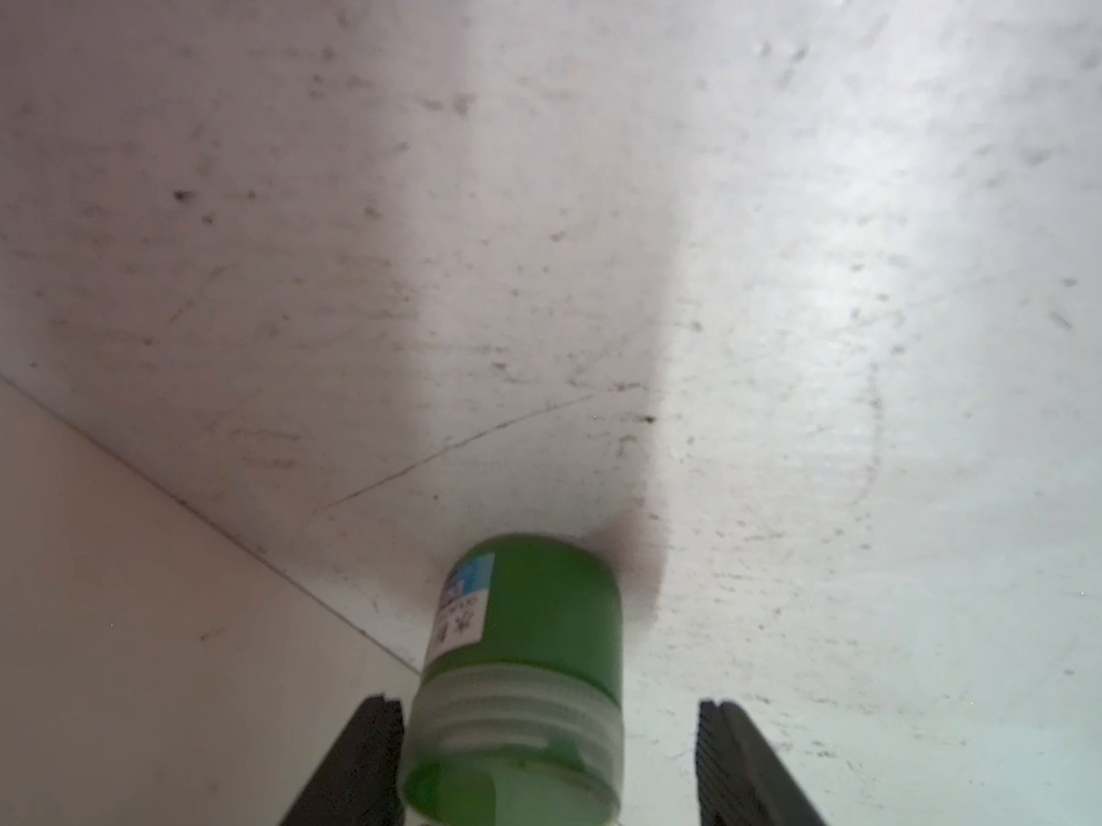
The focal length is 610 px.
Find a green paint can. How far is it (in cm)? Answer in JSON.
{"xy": [510, 767], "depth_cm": 8.2}
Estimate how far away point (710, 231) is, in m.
0.07
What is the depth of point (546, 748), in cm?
8.2
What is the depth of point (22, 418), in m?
0.09
